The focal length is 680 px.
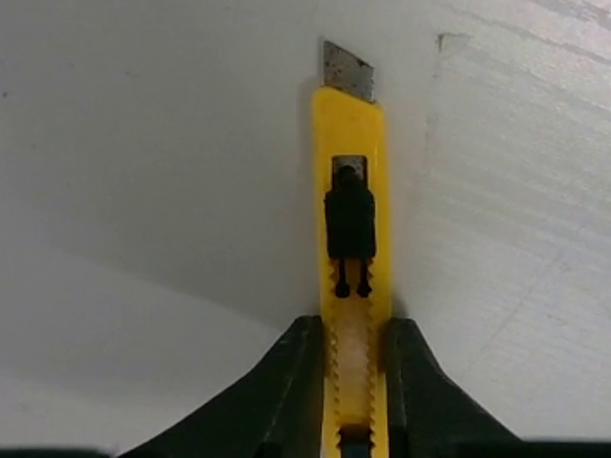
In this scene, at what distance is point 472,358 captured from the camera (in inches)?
5.88

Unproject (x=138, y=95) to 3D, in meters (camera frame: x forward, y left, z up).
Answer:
(0.130, 0.031, 0.025)

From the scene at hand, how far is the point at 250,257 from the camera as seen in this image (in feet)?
0.47

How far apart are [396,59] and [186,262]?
0.201ft

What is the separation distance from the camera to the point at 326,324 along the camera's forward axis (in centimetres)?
14.0

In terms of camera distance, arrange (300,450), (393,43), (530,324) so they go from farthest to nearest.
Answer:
(530,324) > (393,43) > (300,450)

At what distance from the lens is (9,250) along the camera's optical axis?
0.15 metres

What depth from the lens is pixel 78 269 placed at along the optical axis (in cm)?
15.0

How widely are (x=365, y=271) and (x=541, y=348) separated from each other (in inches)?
1.84

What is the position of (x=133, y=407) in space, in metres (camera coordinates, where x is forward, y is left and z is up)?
(0.167, 0.042, -0.044)

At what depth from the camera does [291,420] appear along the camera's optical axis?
9.0 cm

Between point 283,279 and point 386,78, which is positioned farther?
point 283,279

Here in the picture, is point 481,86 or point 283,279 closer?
point 481,86

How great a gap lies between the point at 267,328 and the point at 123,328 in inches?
1.30

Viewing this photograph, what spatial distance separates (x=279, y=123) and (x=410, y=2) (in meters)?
0.03

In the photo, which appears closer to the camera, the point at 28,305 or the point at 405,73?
the point at 405,73

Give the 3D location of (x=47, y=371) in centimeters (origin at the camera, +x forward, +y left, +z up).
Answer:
(16.5, 6.1, -3.4)

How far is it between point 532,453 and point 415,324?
103mm

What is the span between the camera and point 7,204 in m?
0.14

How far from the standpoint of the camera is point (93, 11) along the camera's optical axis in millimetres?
124

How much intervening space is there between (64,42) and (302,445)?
8.3 cm

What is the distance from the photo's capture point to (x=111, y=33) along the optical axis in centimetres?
12.6

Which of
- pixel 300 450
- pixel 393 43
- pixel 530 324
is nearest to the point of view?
pixel 300 450
